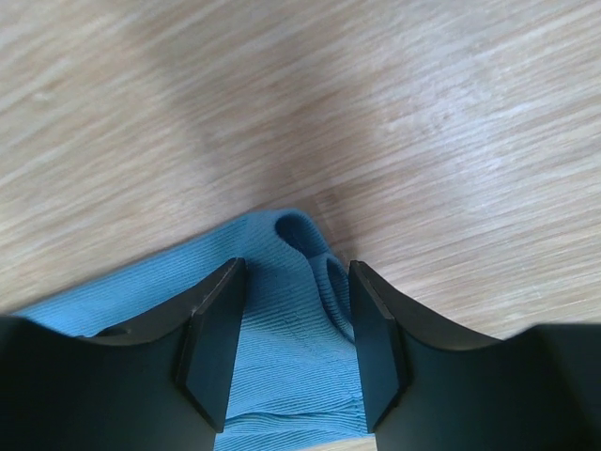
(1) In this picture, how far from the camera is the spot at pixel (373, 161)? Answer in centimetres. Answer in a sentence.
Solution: In camera coordinates, the spot at pixel (373, 161) has a depth of 13.4 cm.
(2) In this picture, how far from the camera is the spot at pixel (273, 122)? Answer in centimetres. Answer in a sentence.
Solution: In camera coordinates, the spot at pixel (273, 122) has a depth of 13.1 cm.
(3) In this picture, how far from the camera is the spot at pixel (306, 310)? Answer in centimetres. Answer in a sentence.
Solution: In camera coordinates, the spot at pixel (306, 310) has a depth of 14.2 cm.
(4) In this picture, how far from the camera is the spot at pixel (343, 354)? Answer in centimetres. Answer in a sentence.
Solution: In camera coordinates, the spot at pixel (343, 354) has a depth of 15.7 cm.
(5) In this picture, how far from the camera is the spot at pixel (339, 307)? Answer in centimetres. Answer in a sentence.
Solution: In camera coordinates, the spot at pixel (339, 307) has a depth of 14.5 cm.
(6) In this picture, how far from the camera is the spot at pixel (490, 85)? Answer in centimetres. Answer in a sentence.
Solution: In camera coordinates, the spot at pixel (490, 85) has a depth of 12.0 cm.
